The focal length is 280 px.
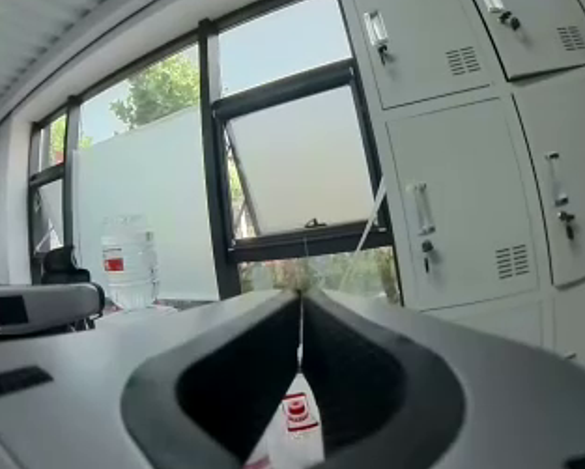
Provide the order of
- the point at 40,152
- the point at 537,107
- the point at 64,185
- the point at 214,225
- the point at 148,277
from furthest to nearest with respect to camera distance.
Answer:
the point at 40,152 > the point at 64,185 > the point at 214,225 > the point at 148,277 > the point at 537,107

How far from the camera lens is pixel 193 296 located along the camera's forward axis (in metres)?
1.865

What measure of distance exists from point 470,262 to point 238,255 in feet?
4.058

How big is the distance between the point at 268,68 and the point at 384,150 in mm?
1284

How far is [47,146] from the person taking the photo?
2527 mm

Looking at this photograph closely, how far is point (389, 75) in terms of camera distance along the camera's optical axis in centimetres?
55.4

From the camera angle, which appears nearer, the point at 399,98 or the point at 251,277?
the point at 399,98

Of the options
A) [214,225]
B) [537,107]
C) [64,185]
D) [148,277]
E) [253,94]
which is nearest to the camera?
[537,107]

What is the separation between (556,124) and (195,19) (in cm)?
202.0

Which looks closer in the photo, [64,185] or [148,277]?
[148,277]

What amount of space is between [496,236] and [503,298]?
135 mm

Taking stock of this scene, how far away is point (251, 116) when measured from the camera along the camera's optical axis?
1.581 metres

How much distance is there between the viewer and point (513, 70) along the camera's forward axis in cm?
44.0

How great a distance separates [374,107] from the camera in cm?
57.8

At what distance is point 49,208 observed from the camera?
8.464ft

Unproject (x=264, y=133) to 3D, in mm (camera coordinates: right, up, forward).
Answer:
(-170, 586, 1582)

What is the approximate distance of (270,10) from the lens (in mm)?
1405

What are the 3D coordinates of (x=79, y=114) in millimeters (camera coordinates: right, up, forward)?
(-2109, 1030, 2212)

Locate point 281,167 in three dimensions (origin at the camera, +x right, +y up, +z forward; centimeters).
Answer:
(-6.6, 38.4, 160.1)

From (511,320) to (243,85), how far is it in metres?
1.723

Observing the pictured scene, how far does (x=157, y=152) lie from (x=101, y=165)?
0.704 metres

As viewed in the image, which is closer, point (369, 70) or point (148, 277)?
point (369, 70)

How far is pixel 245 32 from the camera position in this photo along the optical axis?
1520 mm
